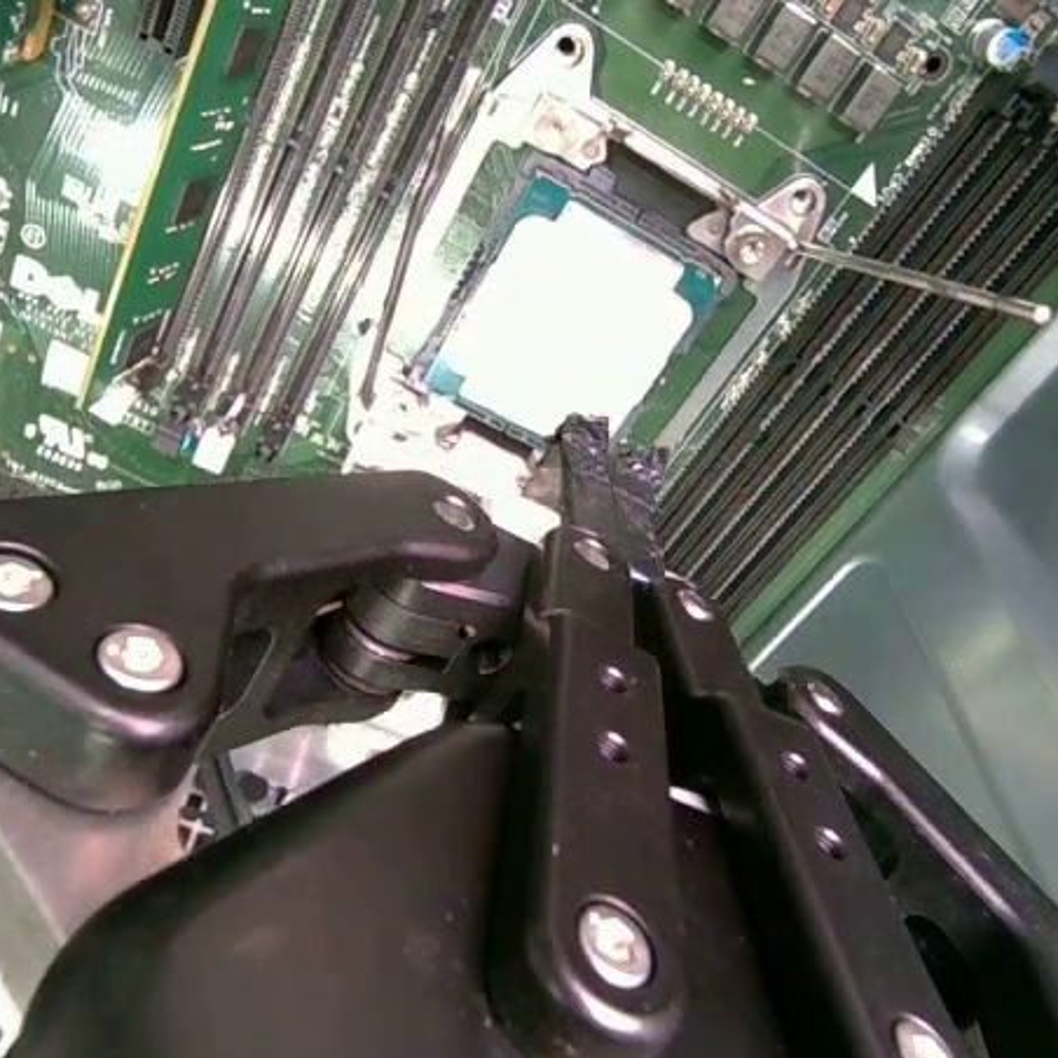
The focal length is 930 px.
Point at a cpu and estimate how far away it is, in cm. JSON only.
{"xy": [576, 326], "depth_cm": 19.9}
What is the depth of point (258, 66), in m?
0.171
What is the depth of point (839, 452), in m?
0.221
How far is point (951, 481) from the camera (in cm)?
21.5
